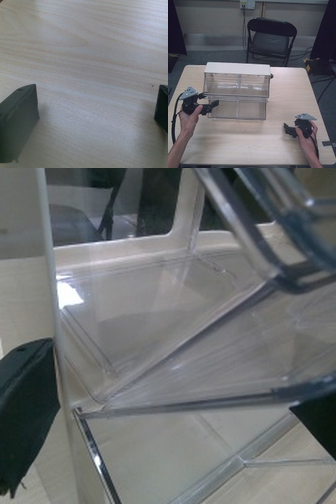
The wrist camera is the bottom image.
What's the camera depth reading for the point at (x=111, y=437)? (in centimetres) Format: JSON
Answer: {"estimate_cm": 23.6}
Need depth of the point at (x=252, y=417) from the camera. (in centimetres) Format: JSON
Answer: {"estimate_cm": 28.6}
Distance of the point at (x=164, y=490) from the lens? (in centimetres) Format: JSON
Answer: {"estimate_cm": 21.6}
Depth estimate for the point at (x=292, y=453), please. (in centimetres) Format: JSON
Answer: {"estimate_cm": 26.8}
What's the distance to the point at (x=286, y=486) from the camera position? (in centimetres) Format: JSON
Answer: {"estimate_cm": 24.2}
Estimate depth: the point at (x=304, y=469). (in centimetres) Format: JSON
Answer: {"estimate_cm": 25.8}
